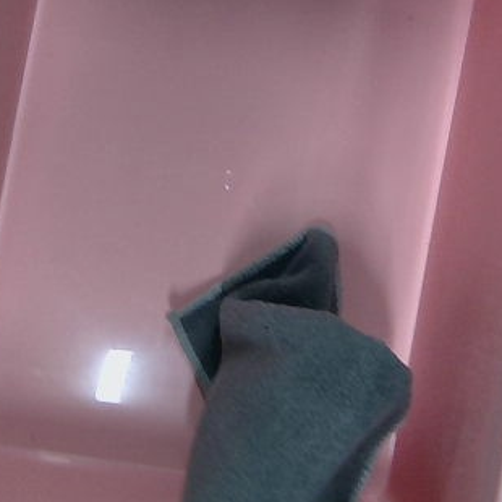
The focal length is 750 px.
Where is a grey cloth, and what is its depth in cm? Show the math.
Pixel: (305, 391)
Edges: (206, 402), (408, 395)
Apparent span = sqrt((408 - 206)^2 + (402 - 395)^2) = 202 px
Physical span ≈ 8.5 cm
Depth = focal length * physical span / apparent span = 750 * 8.5 / 202 = 31.6 cm
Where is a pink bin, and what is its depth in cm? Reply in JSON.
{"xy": [251, 17], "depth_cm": 38.6}
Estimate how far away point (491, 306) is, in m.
0.33
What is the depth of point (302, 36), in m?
0.39
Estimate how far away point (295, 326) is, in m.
0.31
